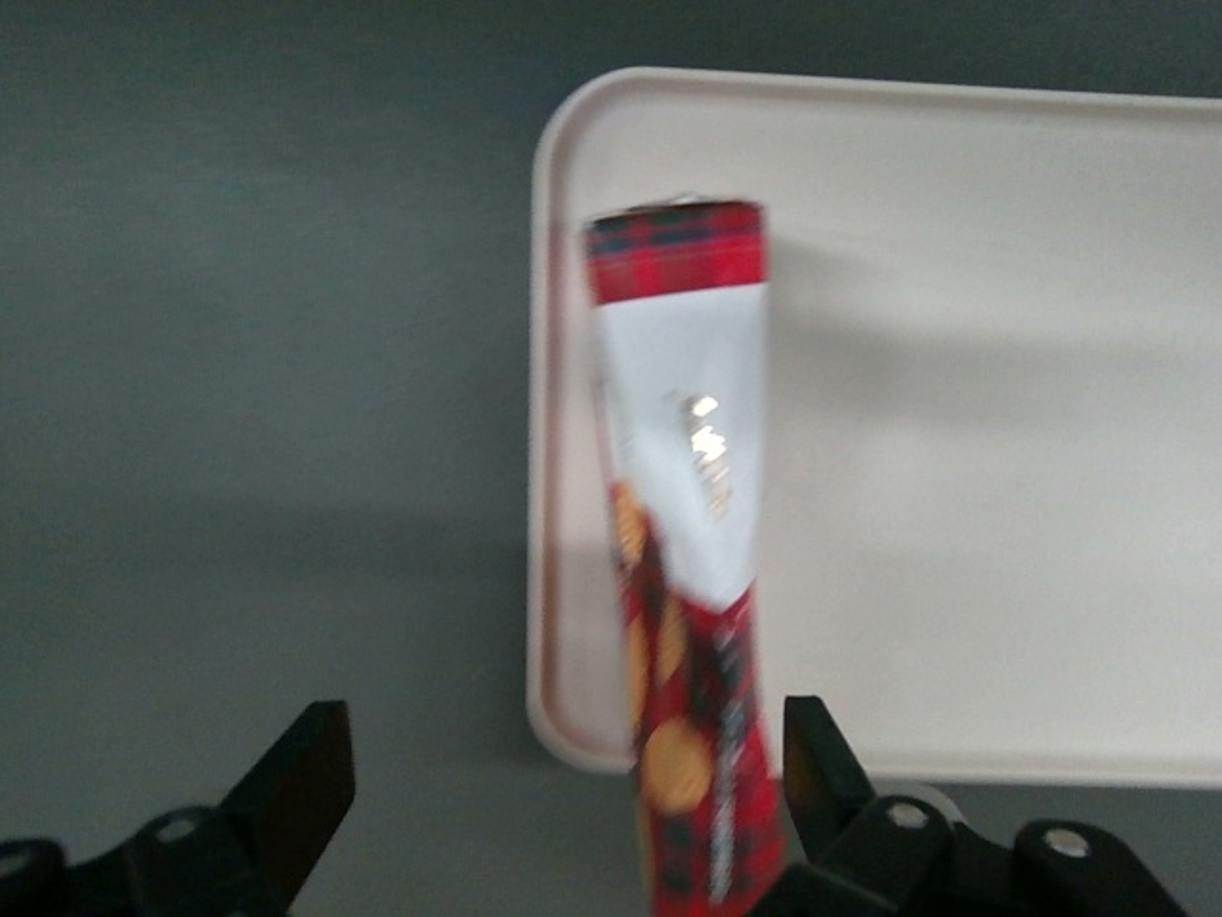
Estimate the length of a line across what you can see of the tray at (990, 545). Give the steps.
Physical size: about 26.6 cm
Edge pixels: (874, 770), (882, 84)
Size in the image = sqrt((882 - 874)^2 + (770 - 84)^2) = 686 px
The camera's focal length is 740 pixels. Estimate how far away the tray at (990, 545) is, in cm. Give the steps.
Depth = focal length * physical size / size in the image = 740 * 26.6 / 686 = 28.7 cm
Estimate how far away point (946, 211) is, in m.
0.253
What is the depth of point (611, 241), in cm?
17.2
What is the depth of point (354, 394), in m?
0.268
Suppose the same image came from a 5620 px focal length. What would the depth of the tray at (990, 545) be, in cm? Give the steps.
Depth = focal length * physical size / size in the image = 5620 * 26.6 / 686 = 217.9 cm
